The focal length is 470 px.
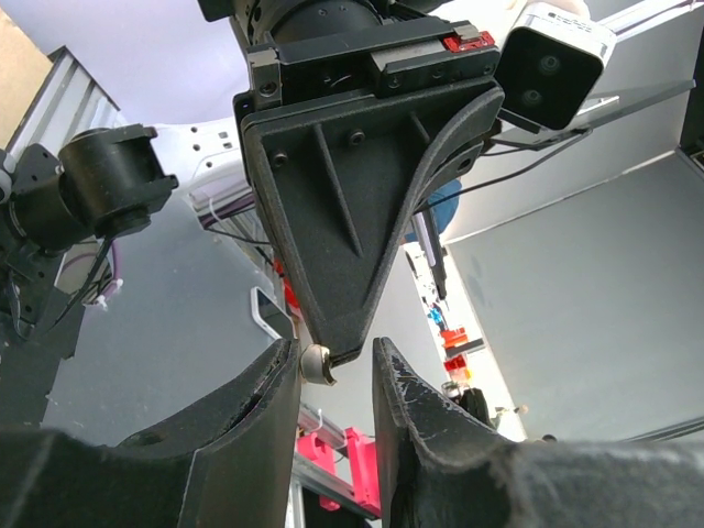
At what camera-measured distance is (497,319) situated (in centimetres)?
309.2

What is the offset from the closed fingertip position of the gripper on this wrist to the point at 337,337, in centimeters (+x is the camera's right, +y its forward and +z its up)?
(0.0, 0.1, 0.3)

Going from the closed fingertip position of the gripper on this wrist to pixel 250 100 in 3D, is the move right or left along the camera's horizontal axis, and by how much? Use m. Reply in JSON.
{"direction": "left", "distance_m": 0.030}

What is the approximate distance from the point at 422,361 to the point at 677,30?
2.281 metres

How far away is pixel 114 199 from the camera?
0.399 m

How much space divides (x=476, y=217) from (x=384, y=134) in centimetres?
337.4

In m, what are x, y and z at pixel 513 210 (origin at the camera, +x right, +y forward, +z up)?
(1.172, 3.417, 0.387)

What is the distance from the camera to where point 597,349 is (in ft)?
8.943

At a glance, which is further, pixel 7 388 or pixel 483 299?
pixel 483 299

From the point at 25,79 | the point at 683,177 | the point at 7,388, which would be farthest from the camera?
the point at 683,177

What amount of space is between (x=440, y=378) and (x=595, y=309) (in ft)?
3.440

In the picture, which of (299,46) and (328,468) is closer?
(299,46)

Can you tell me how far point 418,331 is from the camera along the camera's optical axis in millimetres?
3014

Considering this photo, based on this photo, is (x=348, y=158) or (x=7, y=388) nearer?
(x=348, y=158)

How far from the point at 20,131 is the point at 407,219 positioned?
0.510 meters

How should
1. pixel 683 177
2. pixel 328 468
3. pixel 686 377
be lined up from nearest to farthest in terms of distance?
pixel 328 468, pixel 686 377, pixel 683 177

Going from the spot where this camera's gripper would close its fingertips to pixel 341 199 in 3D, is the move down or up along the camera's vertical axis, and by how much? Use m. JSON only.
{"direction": "up", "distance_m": 0.048}

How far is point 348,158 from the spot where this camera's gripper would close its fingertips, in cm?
7.0

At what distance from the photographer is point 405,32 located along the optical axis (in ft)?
0.566

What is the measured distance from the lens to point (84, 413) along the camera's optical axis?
1.415 ft

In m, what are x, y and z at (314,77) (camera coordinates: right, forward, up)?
(-0.013, 0.167, 0.066)

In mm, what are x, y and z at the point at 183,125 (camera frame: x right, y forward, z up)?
(-153, 430, 125)

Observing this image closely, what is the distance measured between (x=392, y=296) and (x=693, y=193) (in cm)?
208.0

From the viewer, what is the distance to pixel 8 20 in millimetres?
551

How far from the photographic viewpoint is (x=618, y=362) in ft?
8.665

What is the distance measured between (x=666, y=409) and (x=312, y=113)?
292.0 cm

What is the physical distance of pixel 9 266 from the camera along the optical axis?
406mm
